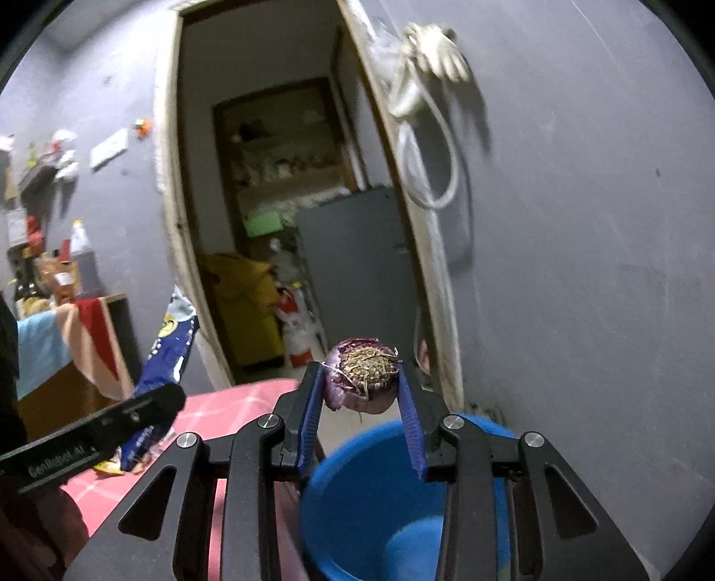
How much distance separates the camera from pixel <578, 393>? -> around 417 mm
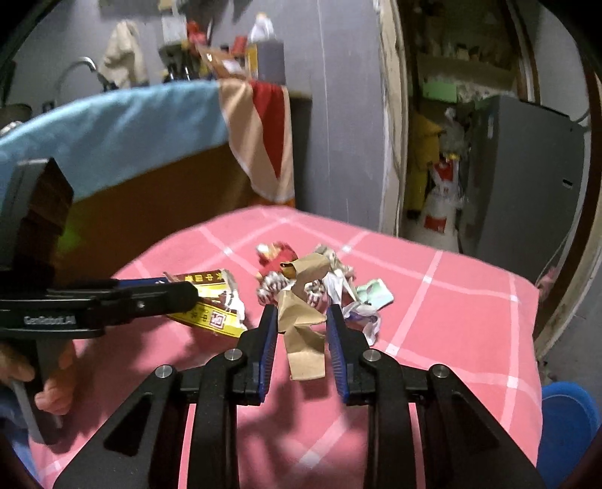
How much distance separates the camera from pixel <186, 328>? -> around 176 mm
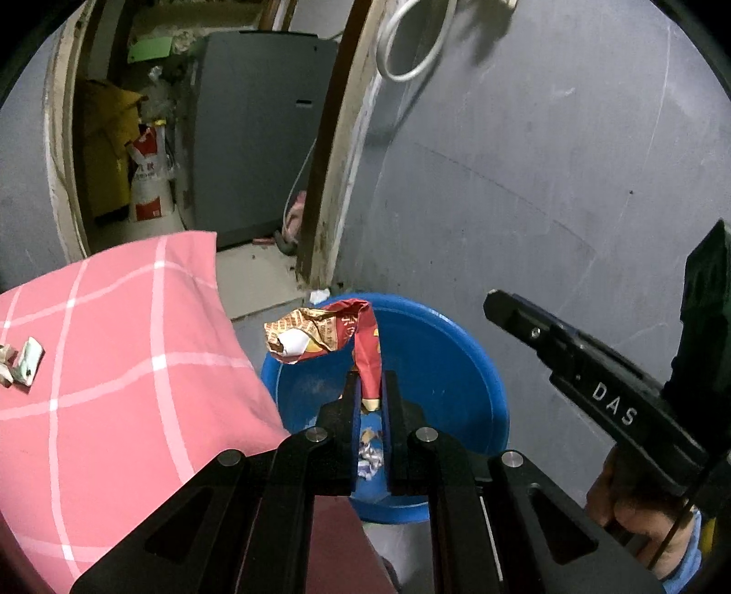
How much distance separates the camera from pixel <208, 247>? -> around 245 mm
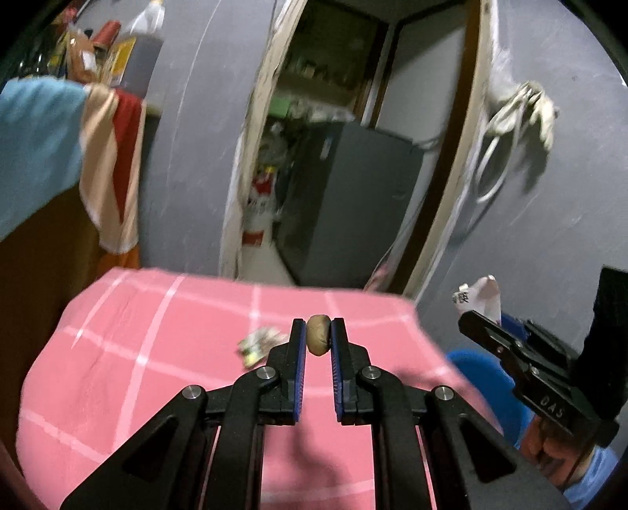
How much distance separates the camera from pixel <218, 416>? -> around 62 mm
